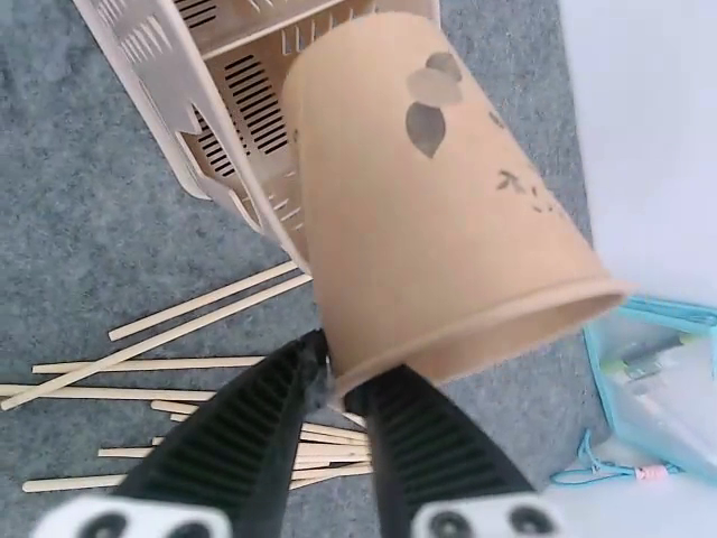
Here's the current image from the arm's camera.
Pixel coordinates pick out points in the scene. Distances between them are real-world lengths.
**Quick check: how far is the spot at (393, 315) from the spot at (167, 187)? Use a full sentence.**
From the spot at (393, 315) to the spot at (167, 187) it is 21.5 centimetres.

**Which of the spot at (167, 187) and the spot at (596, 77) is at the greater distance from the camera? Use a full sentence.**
Of the spot at (167, 187) and the spot at (596, 77), the one farther from the camera is the spot at (596, 77).

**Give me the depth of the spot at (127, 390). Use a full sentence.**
The spot at (127, 390) has a depth from the camera of 29.1 centimetres.

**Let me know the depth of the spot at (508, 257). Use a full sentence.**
The distance from the camera to the spot at (508, 257) is 10.3 centimetres.

